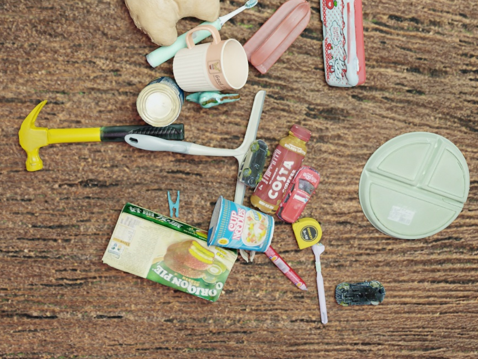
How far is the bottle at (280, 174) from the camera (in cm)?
97.3
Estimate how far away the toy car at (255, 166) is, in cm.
96.3
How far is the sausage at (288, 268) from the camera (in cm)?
104.9
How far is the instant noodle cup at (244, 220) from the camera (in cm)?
96.2
